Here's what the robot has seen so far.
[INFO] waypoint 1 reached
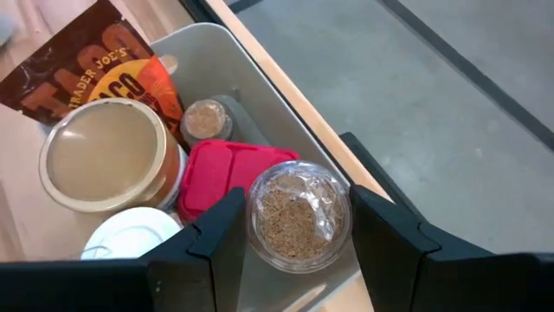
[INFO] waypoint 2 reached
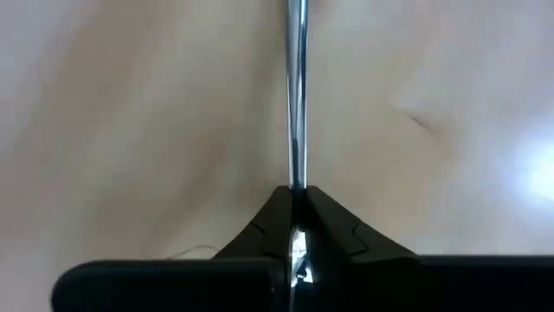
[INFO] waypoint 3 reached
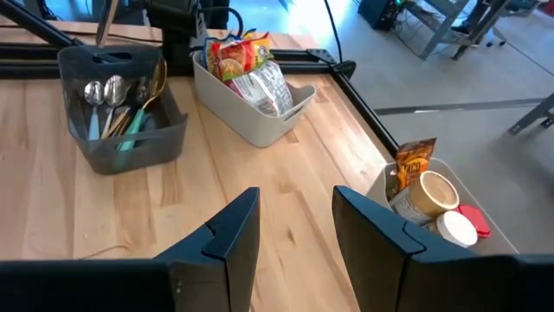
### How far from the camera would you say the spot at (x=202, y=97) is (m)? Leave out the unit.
0.509

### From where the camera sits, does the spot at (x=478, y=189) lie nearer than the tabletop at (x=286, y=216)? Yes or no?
No.

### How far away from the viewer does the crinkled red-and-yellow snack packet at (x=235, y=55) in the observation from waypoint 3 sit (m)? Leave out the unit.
0.465

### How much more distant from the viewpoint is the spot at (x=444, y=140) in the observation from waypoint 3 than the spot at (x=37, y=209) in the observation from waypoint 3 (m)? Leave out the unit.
1.841

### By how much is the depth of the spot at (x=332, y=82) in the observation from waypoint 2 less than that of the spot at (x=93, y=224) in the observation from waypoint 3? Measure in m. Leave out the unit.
0.223

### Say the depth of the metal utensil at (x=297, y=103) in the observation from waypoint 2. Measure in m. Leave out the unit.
0.111

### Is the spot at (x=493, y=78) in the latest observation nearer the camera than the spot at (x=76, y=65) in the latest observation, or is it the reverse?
spot at (x=76, y=65) in the latest observation

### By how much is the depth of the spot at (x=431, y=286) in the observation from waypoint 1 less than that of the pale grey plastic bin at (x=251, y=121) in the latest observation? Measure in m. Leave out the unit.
0.391

